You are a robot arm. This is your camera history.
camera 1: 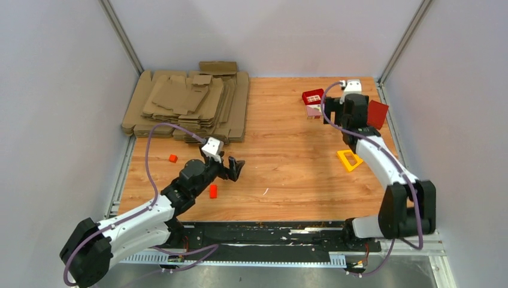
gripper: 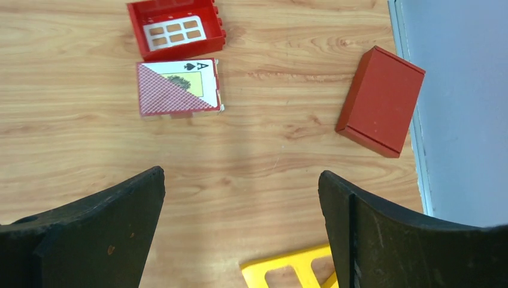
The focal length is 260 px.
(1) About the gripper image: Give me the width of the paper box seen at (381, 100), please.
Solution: About 8.7 cm.
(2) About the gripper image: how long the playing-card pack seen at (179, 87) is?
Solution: 8.8 cm end to end.
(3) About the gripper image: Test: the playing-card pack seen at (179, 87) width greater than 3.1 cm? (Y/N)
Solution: Y.
